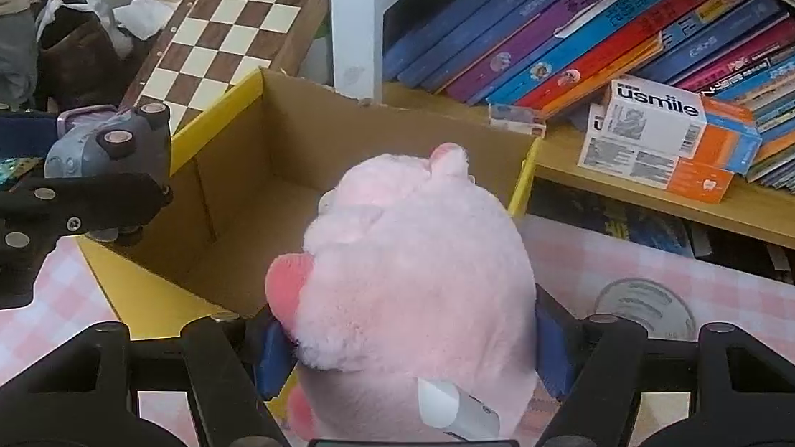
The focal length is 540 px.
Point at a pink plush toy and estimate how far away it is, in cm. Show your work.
Location: (411, 279)
Endpoints: (268, 300), (534, 288)
Apparent span = √((534 − 268)² + (300 − 288)²) = 266 px
Real span ≈ 5.8 cm
Depth = focal length × real span ÷ apparent span = 540 × 5.8 ÷ 266 = 11.8 cm
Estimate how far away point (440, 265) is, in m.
0.11
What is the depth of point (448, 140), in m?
0.40
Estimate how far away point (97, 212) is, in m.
0.15
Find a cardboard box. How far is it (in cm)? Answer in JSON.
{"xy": [606, 153], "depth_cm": 45.8}
